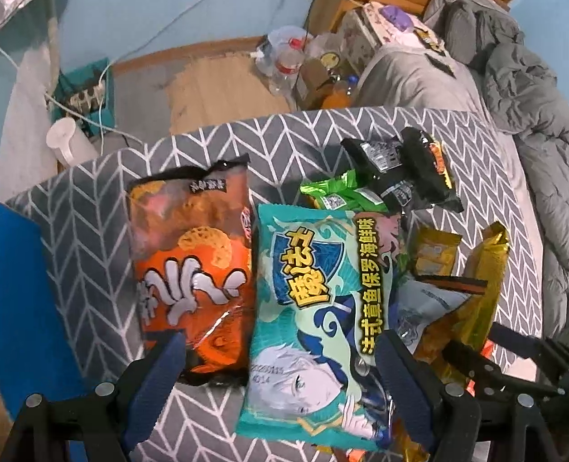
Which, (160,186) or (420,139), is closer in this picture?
(160,186)

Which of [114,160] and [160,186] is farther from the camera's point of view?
[114,160]

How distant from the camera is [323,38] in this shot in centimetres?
91.4

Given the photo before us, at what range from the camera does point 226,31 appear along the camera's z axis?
103.5 centimetres

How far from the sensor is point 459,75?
2.773 feet

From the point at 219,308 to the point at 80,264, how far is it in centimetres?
13.8

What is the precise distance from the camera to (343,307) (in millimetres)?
159

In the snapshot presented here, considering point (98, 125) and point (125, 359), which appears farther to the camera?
point (98, 125)

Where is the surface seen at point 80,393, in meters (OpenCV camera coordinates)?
(-0.167, 0.128, 0.151)

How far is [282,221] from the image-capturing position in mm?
195

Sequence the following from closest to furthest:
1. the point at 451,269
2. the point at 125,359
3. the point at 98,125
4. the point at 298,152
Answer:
the point at 125,359 → the point at 451,269 → the point at 298,152 → the point at 98,125

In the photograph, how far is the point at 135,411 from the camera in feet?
0.197

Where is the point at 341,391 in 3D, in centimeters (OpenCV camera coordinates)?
(3.4, 9.3, 14.1)

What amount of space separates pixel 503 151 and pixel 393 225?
1.033 m

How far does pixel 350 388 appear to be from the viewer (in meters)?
0.141

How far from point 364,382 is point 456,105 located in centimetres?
94.8

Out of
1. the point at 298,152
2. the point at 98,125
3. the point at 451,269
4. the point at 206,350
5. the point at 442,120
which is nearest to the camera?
the point at 206,350

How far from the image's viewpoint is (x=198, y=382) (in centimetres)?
16.5

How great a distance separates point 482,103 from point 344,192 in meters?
1.114

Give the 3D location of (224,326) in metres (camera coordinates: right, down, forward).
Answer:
(-0.038, 0.060, 0.167)

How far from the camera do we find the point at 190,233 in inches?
6.96

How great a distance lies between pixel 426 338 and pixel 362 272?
2.70 inches

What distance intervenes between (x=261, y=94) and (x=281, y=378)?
118.8 cm
